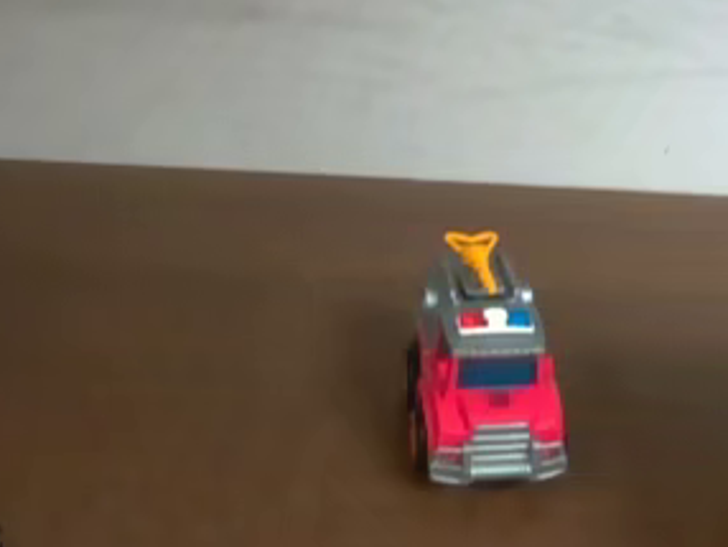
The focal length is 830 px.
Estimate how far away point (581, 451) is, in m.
0.367
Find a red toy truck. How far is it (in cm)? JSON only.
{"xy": [484, 393], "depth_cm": 33.6}
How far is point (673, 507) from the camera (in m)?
0.338
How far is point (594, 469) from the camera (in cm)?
35.7
